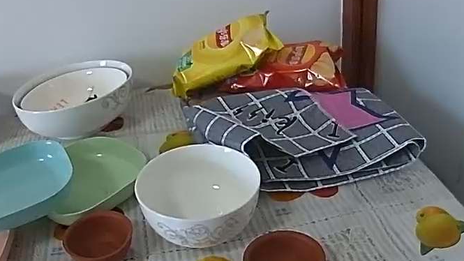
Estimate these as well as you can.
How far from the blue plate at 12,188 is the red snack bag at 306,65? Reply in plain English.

The blue plate at 12,188 lies at a distance from the red snack bag at 306,65 of about 17.6 in.

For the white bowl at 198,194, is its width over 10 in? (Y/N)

N

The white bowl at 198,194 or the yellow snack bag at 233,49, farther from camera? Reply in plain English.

Checking the white bowl at 198,194 against the yellow snack bag at 233,49, the farther from the camera turns out to be the yellow snack bag.

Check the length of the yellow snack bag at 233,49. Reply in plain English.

Measured end to end, the yellow snack bag at 233,49 is approximately 6.6 in.

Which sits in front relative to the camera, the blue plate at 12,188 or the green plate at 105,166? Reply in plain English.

In this photo, of the blue plate at 12,188 and the green plate at 105,166, the one closer to the camera is the blue plate.

